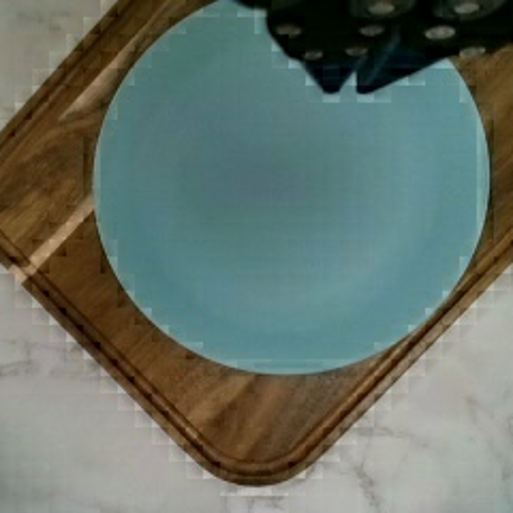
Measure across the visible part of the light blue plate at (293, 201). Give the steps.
Physical span ≈ 25.3 cm
Opposite edges: (98, 146), (473, 252)
Span in the image = √((473 − 98)² + (252 − 146)²) = 390 px
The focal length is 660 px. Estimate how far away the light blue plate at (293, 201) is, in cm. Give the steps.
Depth = focal length × physical span ÷ span in the image = 660 × 25.3 ÷ 390 = 42.8 cm
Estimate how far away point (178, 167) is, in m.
0.45
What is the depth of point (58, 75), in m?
0.48
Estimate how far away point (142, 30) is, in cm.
47.3
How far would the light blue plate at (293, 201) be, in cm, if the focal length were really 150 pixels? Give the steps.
Depth = focal length × physical span ÷ span in the image = 150 × 25.3 ÷ 390 = 9.7 cm
